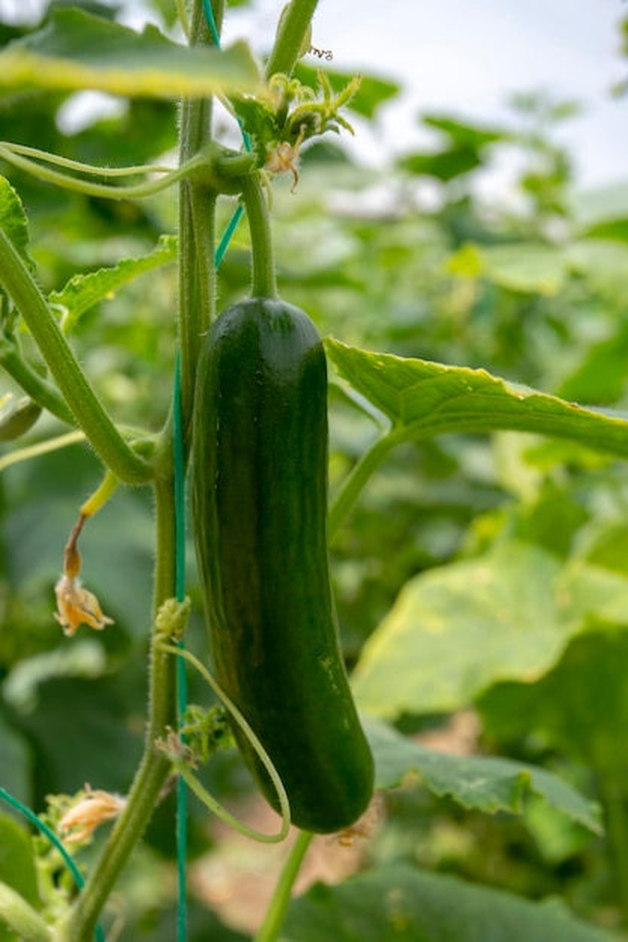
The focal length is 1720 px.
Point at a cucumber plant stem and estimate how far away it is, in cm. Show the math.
Location: (259, 238)
Edge pixels: (252, 173), (267, 297)
Span in the image = √((267 − 252)² + (297 − 173)²) = 125 px
Physical span ≈ 3.6 cm
Distance = focal length × physical span ÷ span in the image = 1720 × 3.6 ÷ 125 = 49.5 cm
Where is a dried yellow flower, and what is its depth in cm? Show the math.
Location: (77, 607)
Edge pixels: (57, 583), (97, 629)
Span in the image = √((97 − 57)² + (629 − 583)²) = 61 px
Physical span ≈ 1.9 cm
Distance = focal length × physical span ÷ span in the image = 1720 × 1.9 ÷ 61 = 53.6 cm
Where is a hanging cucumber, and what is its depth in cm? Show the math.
Location: (274, 556)
Edge pixels: (243, 303), (315, 831)
Span in the image = √((315 − 243)² + (831 − 303)²) = 533 px
Physical span ≈ 15.6 cm
Distance = focal length × physical span ÷ span in the image = 1720 × 15.6 ÷ 533 = 50.3 cm
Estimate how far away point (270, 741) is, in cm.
51.4
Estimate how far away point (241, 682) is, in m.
0.51
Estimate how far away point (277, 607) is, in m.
0.50
